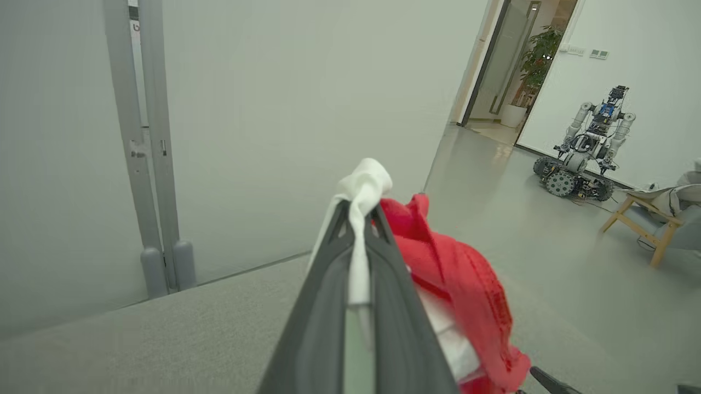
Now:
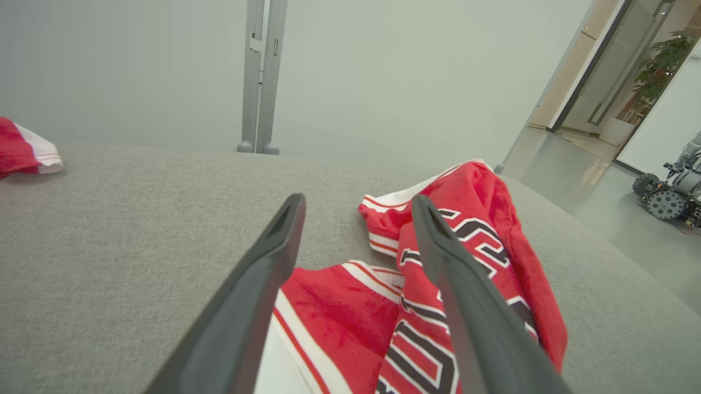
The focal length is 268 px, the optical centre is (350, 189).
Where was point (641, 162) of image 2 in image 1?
[536, 144]
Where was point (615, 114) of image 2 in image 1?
[510, 101]
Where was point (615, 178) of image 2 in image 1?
[518, 161]
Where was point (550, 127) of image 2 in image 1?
[459, 122]
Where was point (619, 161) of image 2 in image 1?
[519, 145]
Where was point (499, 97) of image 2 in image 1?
[408, 136]
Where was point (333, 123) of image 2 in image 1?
[249, 200]
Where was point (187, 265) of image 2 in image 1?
out of view
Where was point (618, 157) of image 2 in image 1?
[517, 142]
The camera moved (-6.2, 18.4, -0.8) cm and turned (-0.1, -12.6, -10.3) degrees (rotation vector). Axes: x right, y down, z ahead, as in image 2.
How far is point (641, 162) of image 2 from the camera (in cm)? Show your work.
Match in image 1: (536, 144)
Lens distortion: too large to triangulate
Depth by eye ~ 266.9 cm
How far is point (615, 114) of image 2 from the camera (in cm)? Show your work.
Match in image 1: (510, 101)
Lens distortion: too large to triangulate
Depth by eye ~ 343.4 cm
